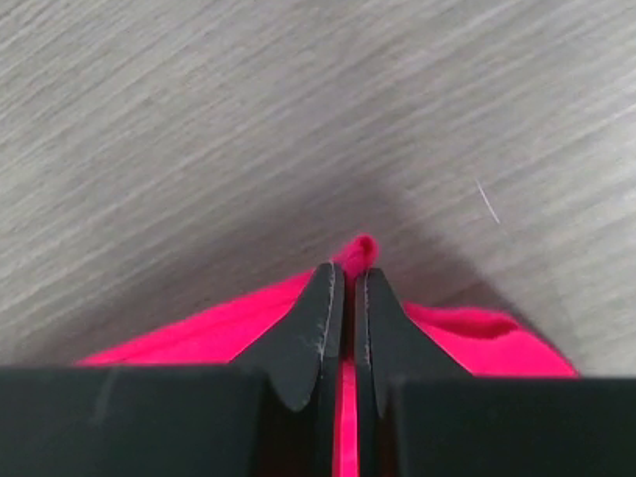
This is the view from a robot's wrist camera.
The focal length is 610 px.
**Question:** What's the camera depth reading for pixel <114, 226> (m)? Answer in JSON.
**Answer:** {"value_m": 0.247}

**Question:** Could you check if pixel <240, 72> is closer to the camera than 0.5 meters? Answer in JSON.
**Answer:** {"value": true}

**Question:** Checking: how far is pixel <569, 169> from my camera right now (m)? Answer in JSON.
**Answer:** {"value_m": 0.200}

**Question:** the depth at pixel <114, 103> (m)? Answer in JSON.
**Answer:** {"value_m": 0.235}

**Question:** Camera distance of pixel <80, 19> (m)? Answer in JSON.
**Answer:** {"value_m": 0.230}

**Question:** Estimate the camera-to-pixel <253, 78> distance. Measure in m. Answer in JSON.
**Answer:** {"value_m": 0.219}

